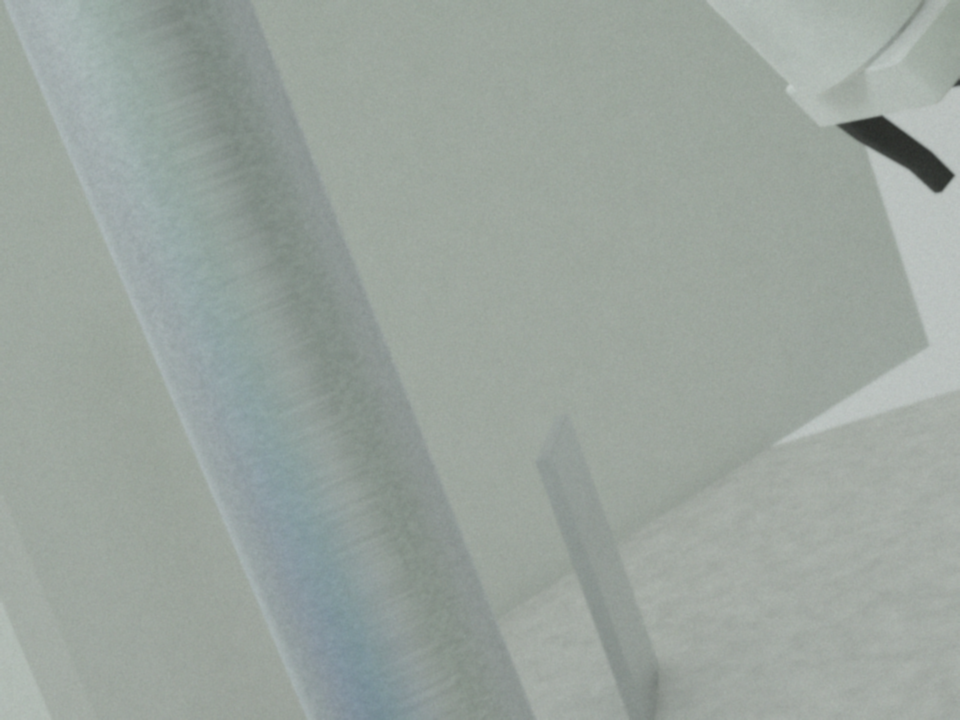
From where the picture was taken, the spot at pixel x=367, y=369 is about 0.9 ft away.
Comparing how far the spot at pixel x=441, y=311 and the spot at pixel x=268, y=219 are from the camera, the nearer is the spot at pixel x=268, y=219.
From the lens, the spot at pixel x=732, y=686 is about 9.7 ft away.
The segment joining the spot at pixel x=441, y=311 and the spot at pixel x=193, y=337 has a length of 12.0 ft.
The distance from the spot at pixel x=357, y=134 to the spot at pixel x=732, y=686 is 5.7 ft.
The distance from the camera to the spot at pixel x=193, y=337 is 0.9 ft.
